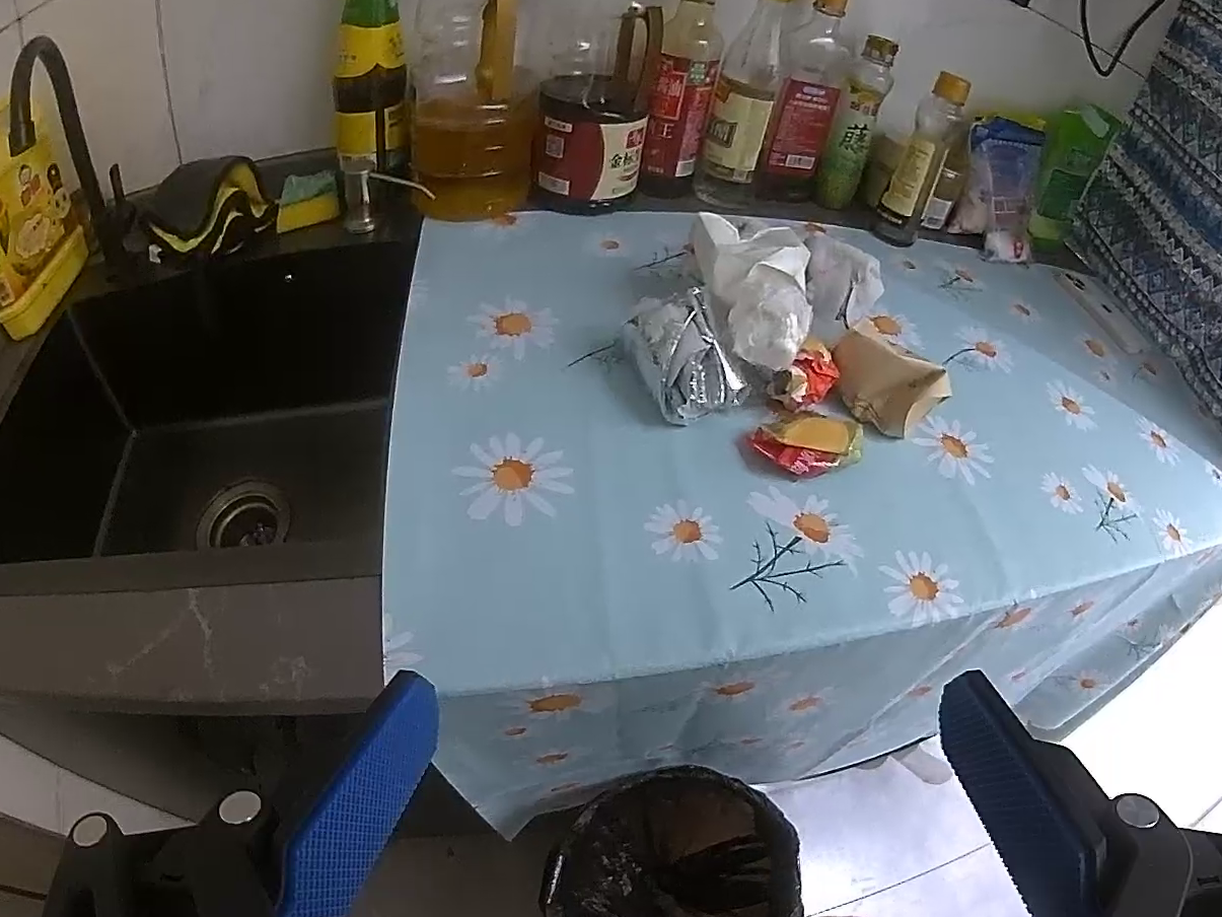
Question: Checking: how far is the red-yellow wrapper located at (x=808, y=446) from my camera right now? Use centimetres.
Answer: 37 cm

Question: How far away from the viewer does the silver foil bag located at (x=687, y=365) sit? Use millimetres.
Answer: 359 mm

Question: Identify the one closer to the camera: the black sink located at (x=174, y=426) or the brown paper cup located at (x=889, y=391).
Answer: The brown paper cup

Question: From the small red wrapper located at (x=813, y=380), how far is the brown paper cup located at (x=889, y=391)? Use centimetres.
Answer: 6 cm

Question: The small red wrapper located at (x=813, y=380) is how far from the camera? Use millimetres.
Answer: 388 mm

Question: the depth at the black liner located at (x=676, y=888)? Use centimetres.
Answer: 63 cm

